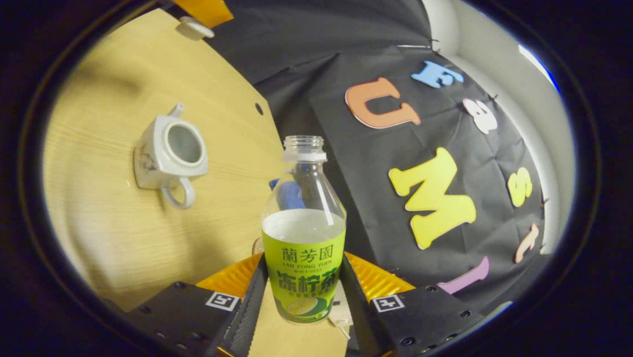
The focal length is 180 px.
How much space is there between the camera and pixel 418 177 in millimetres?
584

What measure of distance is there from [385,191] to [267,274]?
1.798ft

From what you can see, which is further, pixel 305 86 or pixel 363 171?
pixel 305 86

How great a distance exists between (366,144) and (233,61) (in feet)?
2.643

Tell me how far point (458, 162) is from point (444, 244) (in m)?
0.378

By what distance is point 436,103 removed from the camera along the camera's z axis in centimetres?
67.0

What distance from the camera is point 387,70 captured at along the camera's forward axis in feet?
2.493

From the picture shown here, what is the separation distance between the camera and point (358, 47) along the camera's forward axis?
80.8 centimetres

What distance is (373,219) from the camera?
0.572m

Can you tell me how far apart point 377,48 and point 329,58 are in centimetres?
35.8

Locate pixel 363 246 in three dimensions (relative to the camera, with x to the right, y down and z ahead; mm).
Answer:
(162, 261, 555)

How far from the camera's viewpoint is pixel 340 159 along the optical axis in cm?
64.9

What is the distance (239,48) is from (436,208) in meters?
1.175

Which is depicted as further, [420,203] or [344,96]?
[344,96]

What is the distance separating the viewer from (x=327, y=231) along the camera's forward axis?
0.104 metres

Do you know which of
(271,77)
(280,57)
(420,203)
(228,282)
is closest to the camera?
(228,282)

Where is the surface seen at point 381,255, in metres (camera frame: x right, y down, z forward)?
(0.227, 0.299, 0.532)

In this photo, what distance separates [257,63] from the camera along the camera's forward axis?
2.375 feet

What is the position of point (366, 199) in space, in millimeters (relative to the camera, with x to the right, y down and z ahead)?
(173, 83, 593)

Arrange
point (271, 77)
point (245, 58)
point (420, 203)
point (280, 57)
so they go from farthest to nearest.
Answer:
point (271, 77)
point (280, 57)
point (245, 58)
point (420, 203)

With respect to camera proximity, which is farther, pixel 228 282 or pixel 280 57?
pixel 280 57

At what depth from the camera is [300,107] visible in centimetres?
74.8

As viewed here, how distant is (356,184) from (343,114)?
33.7 cm
